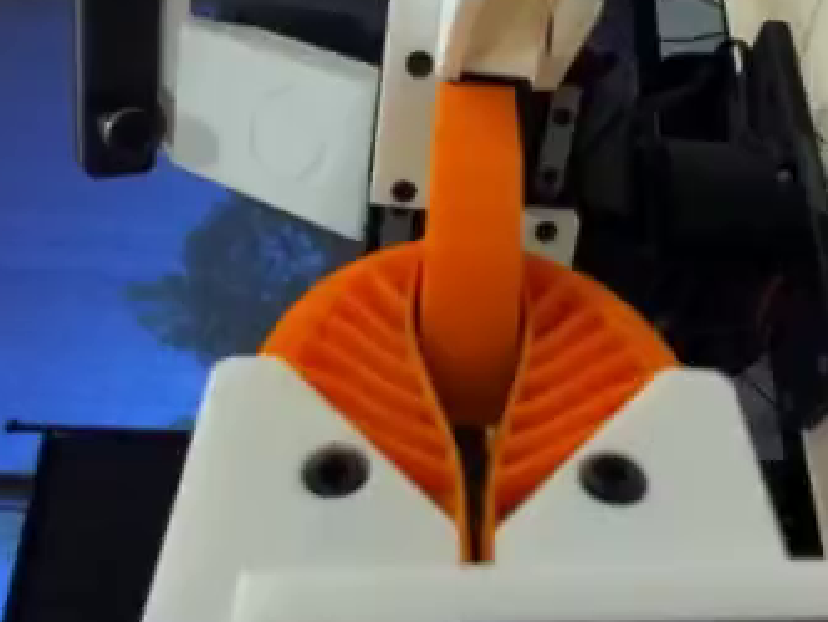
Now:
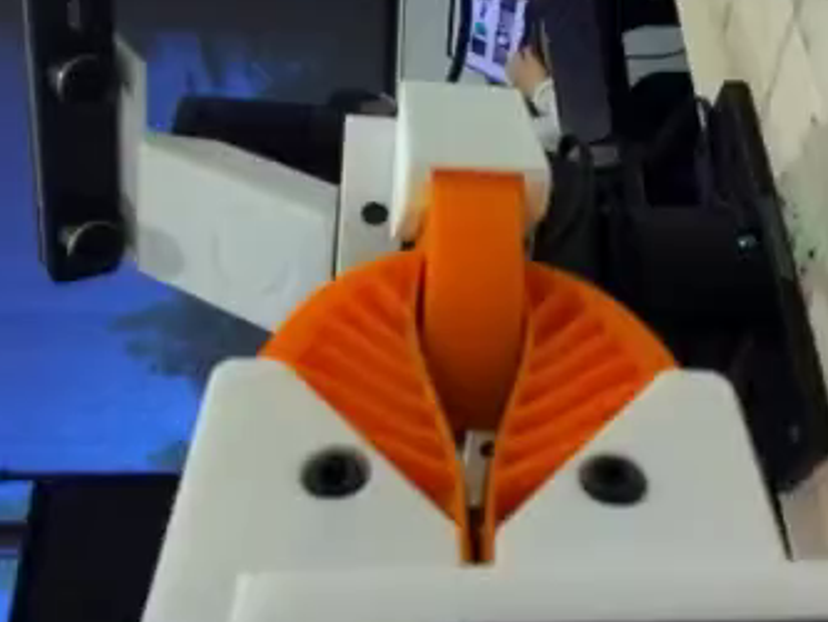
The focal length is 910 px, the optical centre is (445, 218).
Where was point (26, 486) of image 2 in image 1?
[35, 438]
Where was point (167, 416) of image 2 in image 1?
[179, 378]
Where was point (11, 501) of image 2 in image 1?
[20, 453]
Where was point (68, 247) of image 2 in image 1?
[104, 134]
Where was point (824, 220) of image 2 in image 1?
out of view
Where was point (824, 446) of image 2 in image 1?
out of view
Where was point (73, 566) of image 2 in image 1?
[78, 520]
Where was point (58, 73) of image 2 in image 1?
out of view
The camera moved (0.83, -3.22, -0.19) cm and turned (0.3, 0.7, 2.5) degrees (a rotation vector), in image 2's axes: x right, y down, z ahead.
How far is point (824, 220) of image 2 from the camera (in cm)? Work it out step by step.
In image 1: out of view, so can't triangulate
Depth: about 36.1 cm
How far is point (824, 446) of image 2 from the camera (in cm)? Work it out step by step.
In image 1: out of view, so can't triangulate
Depth: about 34.9 cm
